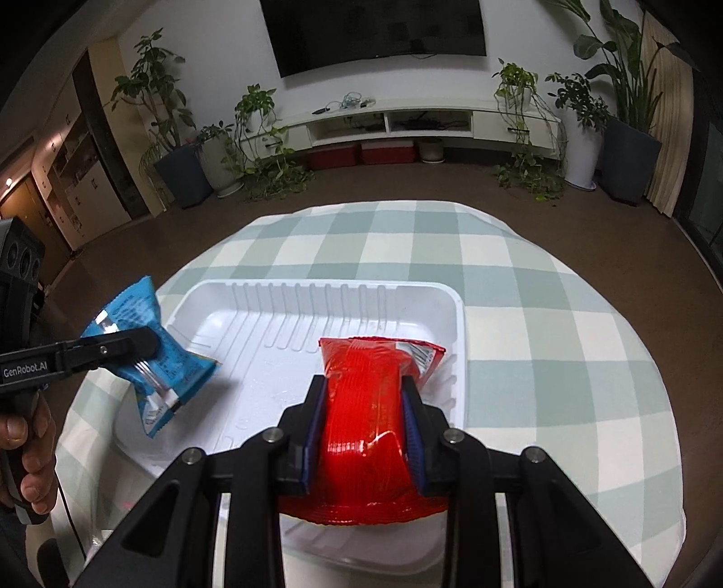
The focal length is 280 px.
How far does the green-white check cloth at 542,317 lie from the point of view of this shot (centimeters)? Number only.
20.5
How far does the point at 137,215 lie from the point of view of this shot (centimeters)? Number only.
216.7
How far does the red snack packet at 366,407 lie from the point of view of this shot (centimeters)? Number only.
9.2
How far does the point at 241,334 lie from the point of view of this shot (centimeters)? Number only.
25.1
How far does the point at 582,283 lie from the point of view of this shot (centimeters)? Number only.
22.0
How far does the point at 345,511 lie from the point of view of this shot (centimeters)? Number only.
7.5
